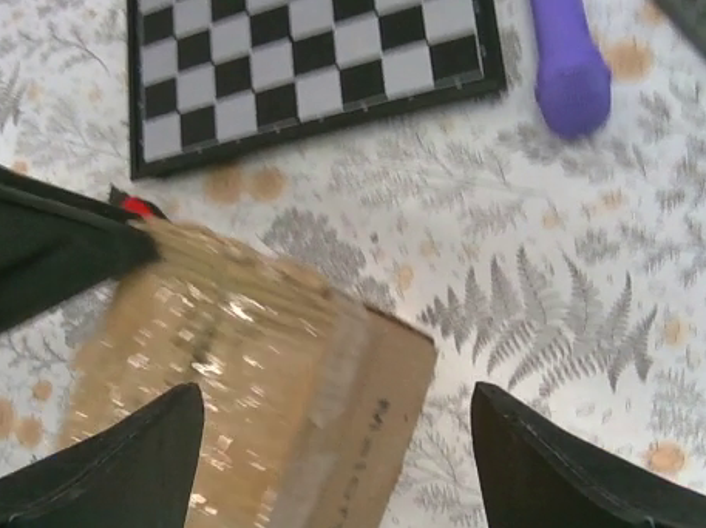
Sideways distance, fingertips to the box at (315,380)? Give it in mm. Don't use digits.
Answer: Nine millimetres to the left
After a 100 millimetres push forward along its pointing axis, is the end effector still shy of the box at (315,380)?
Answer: No
